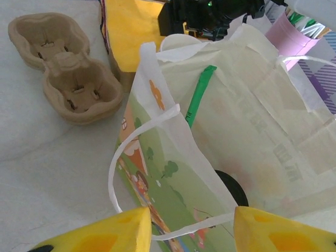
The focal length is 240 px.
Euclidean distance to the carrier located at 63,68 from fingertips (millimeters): 365
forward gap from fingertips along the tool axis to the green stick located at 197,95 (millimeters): 222
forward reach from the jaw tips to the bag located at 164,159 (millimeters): 119
